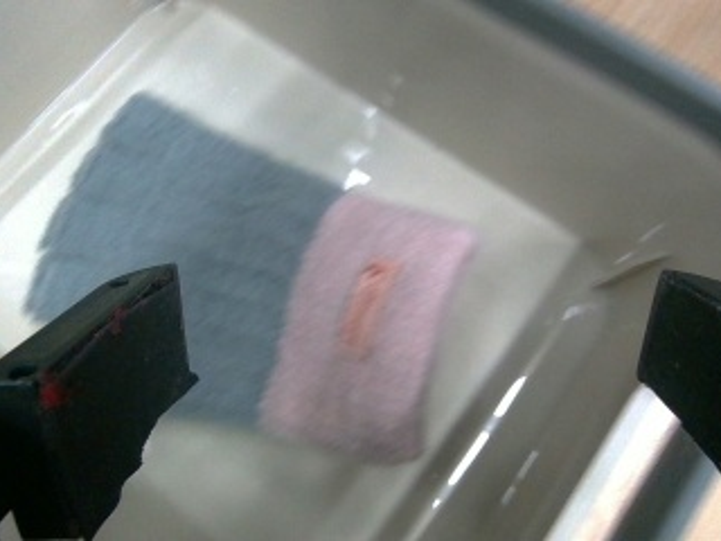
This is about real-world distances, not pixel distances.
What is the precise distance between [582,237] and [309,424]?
0.126 metres

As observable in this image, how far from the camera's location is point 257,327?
0.180 metres

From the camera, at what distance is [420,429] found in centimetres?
17.9

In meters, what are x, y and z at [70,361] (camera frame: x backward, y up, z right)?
(-0.062, -0.012, -0.037)

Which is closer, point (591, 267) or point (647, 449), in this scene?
point (647, 449)

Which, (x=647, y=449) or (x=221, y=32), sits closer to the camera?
(x=647, y=449)

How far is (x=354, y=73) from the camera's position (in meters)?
0.201

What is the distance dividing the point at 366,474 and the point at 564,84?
0.144 metres

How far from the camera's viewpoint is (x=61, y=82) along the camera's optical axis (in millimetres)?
217

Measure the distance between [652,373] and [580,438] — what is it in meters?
0.103

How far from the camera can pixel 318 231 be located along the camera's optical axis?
0.188 metres

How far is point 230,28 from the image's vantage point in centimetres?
22.8

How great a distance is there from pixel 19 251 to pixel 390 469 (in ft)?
0.575

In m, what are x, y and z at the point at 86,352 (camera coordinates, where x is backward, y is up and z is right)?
(-0.064, -0.011, -0.036)

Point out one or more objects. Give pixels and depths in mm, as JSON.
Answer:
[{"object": "pink cloth", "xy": [375, 327], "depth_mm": 180}, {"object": "grey cloth", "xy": [181, 246], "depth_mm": 181}]

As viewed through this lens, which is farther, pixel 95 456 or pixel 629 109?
pixel 629 109

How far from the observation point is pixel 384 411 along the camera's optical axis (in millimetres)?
176

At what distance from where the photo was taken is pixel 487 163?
192 millimetres
